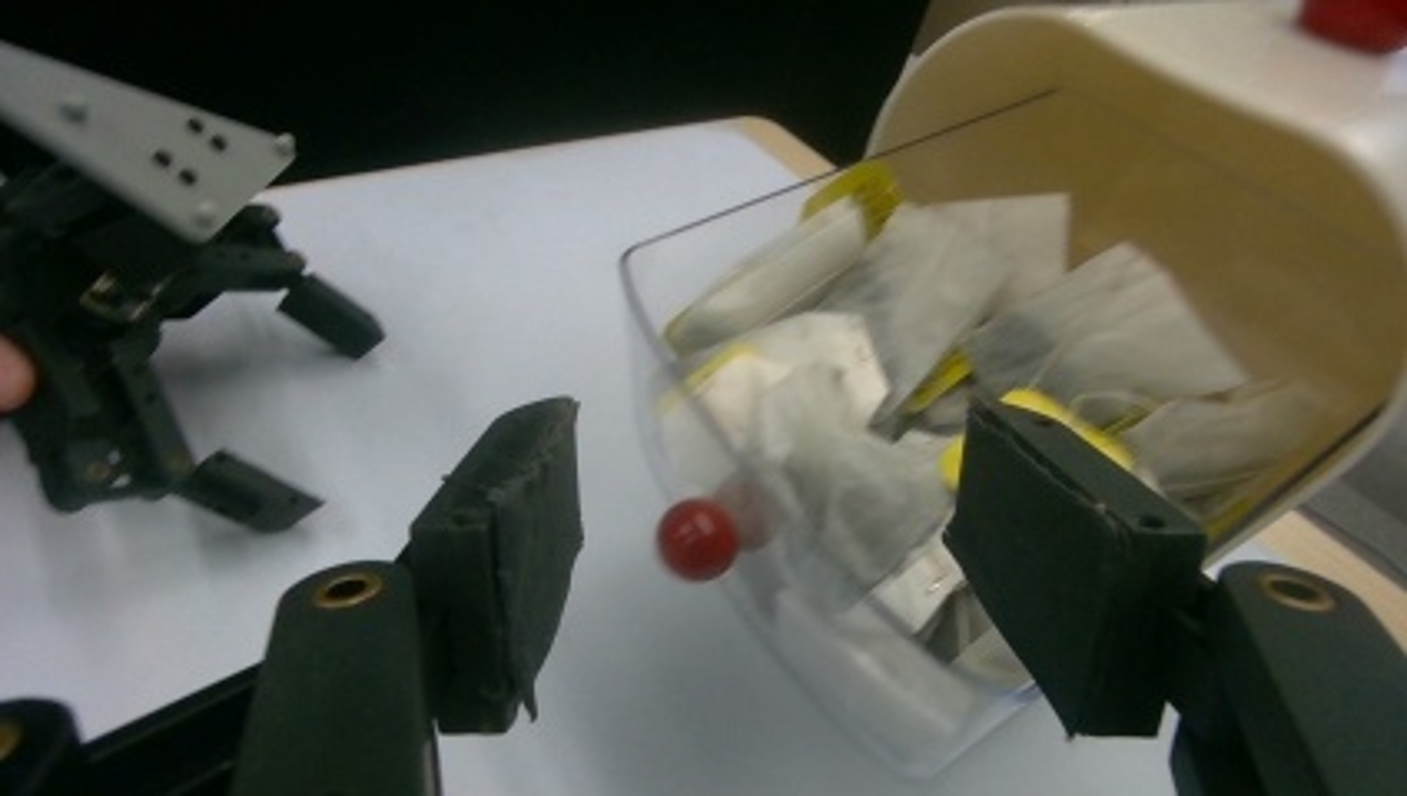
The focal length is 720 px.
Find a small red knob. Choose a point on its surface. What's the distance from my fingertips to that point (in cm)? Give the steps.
Where the fingertips would meet: at (759, 439), depth ≈ 11.2 cm
Small red knob: at (695, 535), depth ≈ 14.6 cm
Ahead = object depth − fingertip depth = 14.6 − 11.2 = 3.4 cm
Right of the fingertips ≈ -1.0 cm
Down from the fingertips ≈ 2.1 cm
Straight-line distance = √(ahead² + right² + down²) = √(3.4² + (-1.0)² + 2.1²) = 4.1 cm
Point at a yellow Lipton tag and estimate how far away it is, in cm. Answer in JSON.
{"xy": [867, 184], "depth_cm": 18.5}
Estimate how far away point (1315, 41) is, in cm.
16.1
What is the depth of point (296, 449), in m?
0.295
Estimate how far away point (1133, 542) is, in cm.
6.7
